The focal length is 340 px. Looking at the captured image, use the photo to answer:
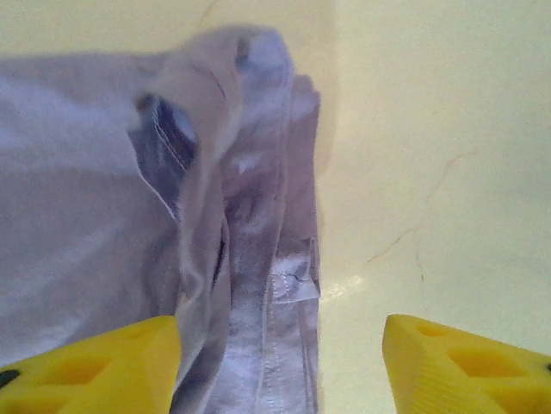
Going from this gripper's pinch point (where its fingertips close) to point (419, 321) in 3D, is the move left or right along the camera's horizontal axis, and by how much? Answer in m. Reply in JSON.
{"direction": "right", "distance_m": 0.035}

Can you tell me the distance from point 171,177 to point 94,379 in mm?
96

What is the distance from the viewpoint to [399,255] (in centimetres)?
21.1

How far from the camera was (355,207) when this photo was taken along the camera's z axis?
197 millimetres

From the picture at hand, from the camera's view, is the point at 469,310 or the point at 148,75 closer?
the point at 148,75

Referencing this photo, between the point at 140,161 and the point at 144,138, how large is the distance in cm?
1.0

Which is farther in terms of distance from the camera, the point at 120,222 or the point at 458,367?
the point at 120,222

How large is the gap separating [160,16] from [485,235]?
0.773 feet

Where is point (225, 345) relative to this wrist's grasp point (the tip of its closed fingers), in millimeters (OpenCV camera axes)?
(-24, 27, 57)

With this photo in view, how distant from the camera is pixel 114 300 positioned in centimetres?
14.7

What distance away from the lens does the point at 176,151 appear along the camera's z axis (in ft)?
0.47

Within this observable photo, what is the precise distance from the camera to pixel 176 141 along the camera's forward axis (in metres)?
0.14

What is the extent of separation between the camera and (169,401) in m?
0.09

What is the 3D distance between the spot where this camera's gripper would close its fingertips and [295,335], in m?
0.11

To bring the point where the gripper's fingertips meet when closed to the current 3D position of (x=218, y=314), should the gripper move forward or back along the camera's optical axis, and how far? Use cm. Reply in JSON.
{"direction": "forward", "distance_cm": 5.5}

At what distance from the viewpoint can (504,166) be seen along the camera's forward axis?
226 mm

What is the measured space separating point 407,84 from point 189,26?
0.406 ft

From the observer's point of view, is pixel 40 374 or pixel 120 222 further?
pixel 120 222

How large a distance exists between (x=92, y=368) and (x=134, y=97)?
106 mm

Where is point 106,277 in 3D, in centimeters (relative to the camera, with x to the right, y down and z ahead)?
(-7.4, 3.1, 14.6)

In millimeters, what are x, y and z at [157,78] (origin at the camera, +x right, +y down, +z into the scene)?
(-48, -52, 138)

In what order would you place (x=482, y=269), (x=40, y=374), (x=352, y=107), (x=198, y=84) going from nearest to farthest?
(x=40, y=374) < (x=198, y=84) < (x=352, y=107) < (x=482, y=269)

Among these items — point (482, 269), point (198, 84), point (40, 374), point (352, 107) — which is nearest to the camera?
point (40, 374)

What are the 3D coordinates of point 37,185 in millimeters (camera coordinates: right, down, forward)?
(-100, -9, 140)

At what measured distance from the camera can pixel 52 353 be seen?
7.2 cm

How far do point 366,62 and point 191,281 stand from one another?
5.78 inches

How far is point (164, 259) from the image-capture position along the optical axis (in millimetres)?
154
